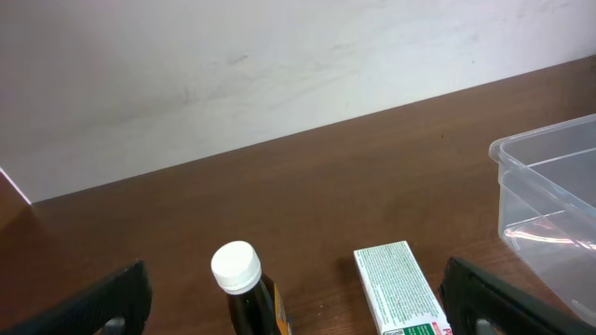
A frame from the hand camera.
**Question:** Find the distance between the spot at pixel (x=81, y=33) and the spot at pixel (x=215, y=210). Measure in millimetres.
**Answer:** From the spot at pixel (x=81, y=33) to the spot at pixel (x=215, y=210) it is 398 mm.

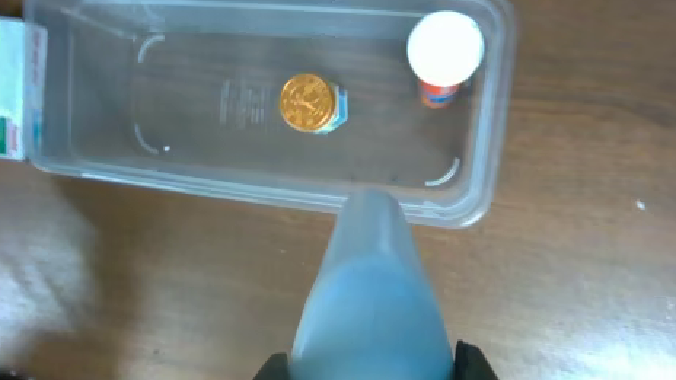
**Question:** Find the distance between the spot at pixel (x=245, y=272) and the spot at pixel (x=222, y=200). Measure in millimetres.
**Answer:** From the spot at pixel (x=245, y=272) to the spot at pixel (x=222, y=200) it is 68 mm.

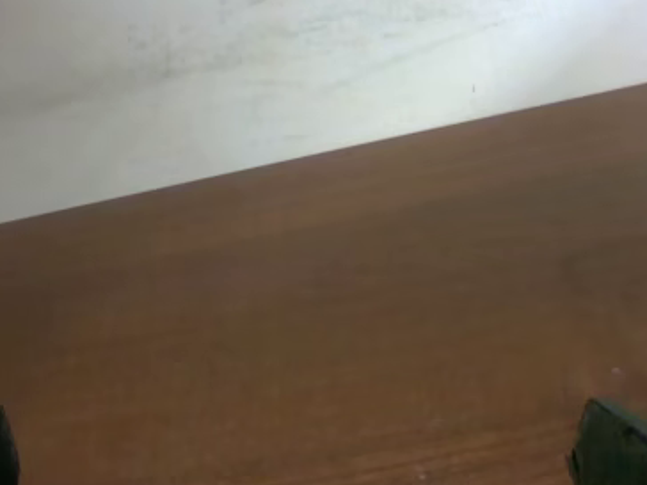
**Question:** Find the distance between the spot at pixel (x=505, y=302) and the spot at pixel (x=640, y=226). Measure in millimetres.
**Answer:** From the spot at pixel (x=505, y=302) to the spot at pixel (x=640, y=226) it is 122 mm.

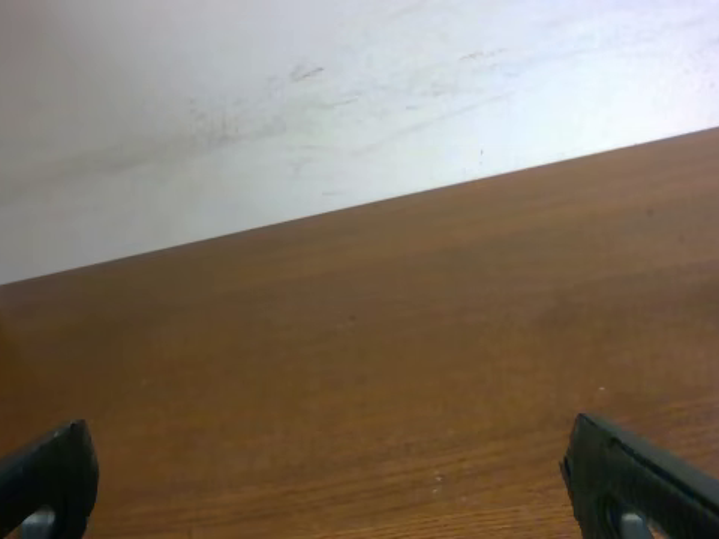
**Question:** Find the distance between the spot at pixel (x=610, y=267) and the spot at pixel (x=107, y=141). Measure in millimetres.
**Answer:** From the spot at pixel (x=610, y=267) to the spot at pixel (x=107, y=141) it is 576 mm.

